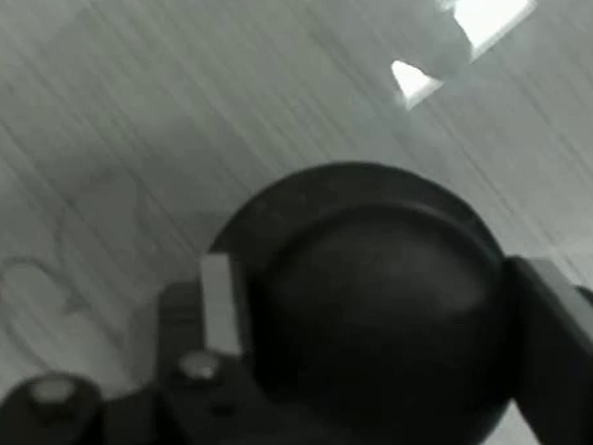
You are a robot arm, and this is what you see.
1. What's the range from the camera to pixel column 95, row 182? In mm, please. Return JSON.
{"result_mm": 212}
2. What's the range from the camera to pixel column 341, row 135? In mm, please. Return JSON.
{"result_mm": 221}
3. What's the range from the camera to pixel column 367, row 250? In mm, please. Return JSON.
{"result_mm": 161}
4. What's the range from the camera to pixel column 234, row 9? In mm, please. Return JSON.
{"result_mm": 217}
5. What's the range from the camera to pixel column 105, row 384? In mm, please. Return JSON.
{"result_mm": 212}
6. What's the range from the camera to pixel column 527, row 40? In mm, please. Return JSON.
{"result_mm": 228}
